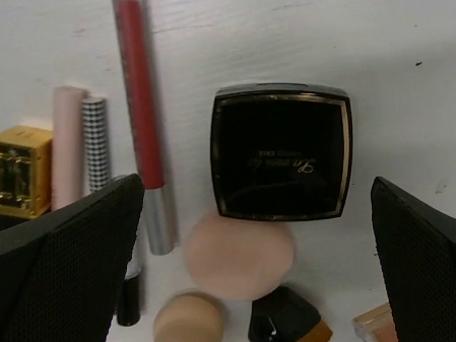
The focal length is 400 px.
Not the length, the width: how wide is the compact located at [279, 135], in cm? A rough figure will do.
7 centimeters

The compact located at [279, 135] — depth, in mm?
183 millimeters

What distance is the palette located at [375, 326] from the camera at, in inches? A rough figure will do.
9 inches

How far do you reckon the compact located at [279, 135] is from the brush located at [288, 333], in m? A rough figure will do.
0.11 meters

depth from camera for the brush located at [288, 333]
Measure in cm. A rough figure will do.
21 centimeters

